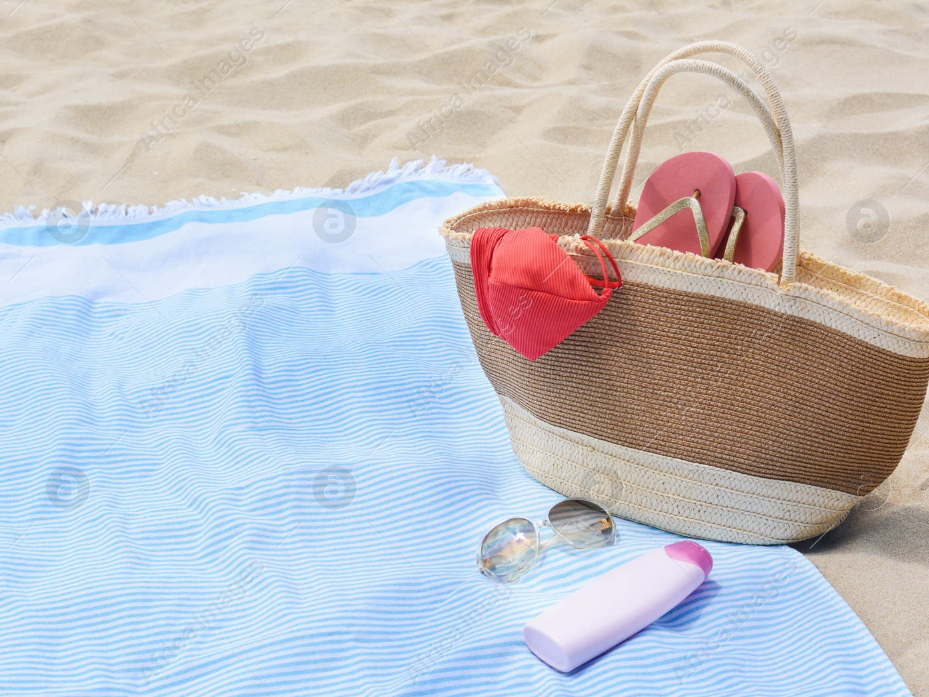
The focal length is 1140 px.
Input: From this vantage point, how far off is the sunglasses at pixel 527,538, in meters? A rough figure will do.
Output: Roughly 1.05 m.
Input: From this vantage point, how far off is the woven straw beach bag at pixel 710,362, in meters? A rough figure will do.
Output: Roughly 1.00 m.
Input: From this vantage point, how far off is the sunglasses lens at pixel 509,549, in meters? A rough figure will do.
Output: Roughly 1.04 m.
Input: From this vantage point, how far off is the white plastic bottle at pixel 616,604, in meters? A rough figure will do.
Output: Roughly 0.95 m.
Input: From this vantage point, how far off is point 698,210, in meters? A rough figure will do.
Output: Roughly 1.04 m.
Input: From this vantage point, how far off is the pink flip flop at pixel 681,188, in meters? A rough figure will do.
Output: Roughly 1.08 m.
